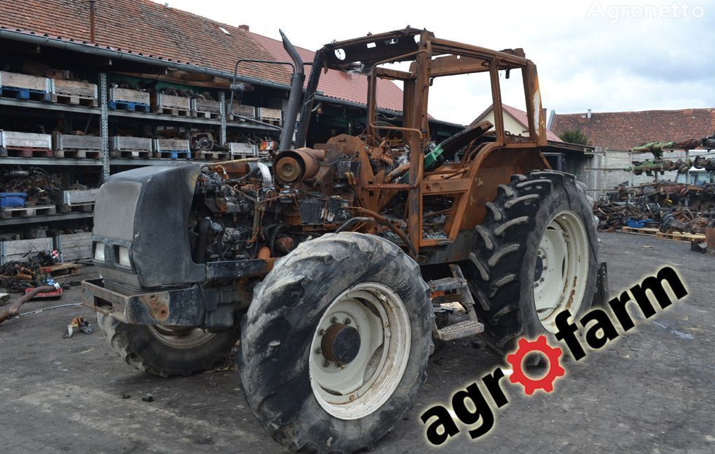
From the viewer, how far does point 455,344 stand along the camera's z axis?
589 centimetres

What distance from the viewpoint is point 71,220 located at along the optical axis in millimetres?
11486

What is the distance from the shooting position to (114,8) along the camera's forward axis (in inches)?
563

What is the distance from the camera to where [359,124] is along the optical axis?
19.1 ft

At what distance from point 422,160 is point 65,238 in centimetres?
825

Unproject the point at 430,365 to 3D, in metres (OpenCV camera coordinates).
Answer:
(0.64, 1.21, 5.20)

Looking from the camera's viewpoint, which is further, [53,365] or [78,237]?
[78,237]

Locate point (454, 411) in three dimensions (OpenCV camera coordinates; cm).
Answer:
(69, 131, 422)

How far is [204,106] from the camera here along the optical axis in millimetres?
12956

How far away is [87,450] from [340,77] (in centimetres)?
382

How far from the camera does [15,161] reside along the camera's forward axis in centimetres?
988

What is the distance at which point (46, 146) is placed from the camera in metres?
10.3

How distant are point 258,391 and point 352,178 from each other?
6.54 feet

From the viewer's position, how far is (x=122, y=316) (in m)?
3.62

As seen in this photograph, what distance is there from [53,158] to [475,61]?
822 cm

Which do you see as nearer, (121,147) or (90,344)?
(90,344)

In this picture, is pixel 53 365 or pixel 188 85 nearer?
pixel 53 365

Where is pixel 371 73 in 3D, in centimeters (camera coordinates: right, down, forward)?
(12, -132, 508)

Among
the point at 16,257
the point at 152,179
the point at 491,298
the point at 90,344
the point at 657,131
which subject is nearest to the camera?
the point at 152,179

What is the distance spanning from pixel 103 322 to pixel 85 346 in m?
1.65

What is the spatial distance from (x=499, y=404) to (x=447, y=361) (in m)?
0.98

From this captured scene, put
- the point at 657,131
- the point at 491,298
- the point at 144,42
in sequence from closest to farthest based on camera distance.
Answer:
the point at 491,298, the point at 144,42, the point at 657,131

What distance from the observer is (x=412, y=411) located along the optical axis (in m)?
4.23
